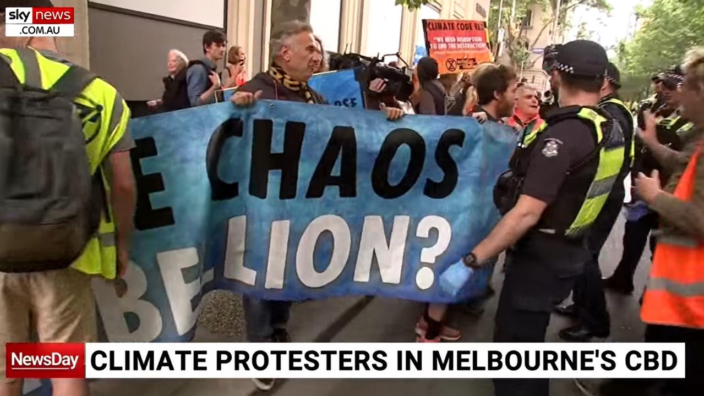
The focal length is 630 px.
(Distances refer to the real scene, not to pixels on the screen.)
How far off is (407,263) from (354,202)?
0.48 meters

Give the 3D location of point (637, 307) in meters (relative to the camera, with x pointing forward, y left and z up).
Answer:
(5.62, -2.56, -0.98)

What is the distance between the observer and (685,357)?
312 cm

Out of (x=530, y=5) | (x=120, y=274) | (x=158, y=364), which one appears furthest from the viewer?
(x=530, y=5)

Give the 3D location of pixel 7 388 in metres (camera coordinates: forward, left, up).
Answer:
(2.44, 1.34, -0.74)

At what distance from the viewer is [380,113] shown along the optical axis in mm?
3486

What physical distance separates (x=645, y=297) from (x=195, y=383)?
2449 mm

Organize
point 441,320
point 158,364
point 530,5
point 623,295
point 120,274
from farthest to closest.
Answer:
point 530,5 > point 623,295 > point 441,320 > point 158,364 > point 120,274

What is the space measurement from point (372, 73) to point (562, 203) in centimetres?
280

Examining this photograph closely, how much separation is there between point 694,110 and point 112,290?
289 centimetres

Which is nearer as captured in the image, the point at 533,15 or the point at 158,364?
the point at 158,364

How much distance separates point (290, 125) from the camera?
3.29 meters

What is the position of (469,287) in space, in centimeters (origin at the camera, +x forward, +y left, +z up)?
(360, -68, -52)

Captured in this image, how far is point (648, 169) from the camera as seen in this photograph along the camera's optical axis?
512 centimetres

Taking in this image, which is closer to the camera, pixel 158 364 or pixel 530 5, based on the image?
pixel 158 364

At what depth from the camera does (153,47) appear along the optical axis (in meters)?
7.71

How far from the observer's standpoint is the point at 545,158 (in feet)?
8.65

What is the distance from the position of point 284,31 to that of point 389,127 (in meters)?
0.86

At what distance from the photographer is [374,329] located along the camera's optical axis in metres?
4.70

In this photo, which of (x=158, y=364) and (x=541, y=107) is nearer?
(x=158, y=364)

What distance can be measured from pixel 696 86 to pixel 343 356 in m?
2.34

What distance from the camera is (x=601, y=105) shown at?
4145 mm

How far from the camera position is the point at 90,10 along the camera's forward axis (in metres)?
6.49
